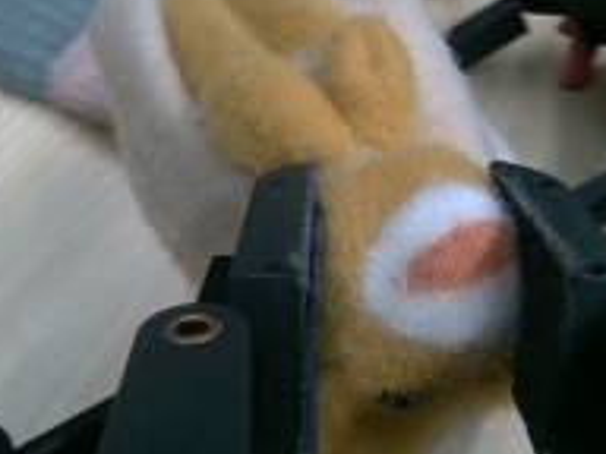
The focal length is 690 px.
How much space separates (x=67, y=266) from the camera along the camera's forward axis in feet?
0.747

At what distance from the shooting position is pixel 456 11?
343 mm

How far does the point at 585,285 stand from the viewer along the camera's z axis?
7.3cm

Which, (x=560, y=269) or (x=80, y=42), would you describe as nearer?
(x=560, y=269)

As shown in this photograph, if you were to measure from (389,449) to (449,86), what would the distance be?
0.067 meters

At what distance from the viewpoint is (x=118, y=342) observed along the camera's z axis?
21.8 centimetres

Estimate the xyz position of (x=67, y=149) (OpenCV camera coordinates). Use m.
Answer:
(-0.085, -0.028, 0.252)

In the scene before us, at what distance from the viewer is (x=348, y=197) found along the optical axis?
0.093 m

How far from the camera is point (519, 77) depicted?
1.063 ft

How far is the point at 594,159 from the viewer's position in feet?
0.999

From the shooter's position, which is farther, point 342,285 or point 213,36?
point 213,36

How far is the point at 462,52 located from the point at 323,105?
21.5 cm

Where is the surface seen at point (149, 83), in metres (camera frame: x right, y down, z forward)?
(-0.029, -0.027, 0.129)

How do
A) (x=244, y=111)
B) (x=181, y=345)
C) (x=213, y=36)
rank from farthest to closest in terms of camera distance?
(x=213, y=36) → (x=244, y=111) → (x=181, y=345)

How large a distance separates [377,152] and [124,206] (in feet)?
0.526

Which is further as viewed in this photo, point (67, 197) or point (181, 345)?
point (67, 197)

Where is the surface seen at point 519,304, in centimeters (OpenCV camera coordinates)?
(2.8, 1.0, 8.7)

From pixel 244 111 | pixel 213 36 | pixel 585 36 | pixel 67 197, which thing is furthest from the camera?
pixel 585 36

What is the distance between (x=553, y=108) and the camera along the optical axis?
1.041ft

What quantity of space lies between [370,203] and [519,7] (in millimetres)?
237

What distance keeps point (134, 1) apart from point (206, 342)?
9.8 centimetres

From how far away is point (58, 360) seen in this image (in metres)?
0.211

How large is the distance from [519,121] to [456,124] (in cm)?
21.0
